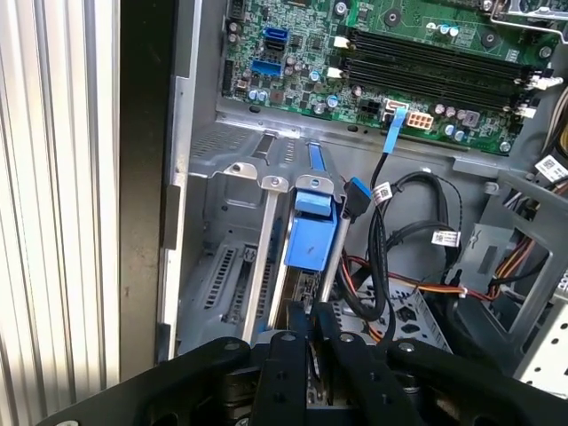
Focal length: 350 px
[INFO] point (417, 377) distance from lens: 4 inches
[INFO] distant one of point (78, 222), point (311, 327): point (78, 222)
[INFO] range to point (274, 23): 10 inches
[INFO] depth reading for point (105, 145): 13 inches
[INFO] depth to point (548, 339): 7 inches
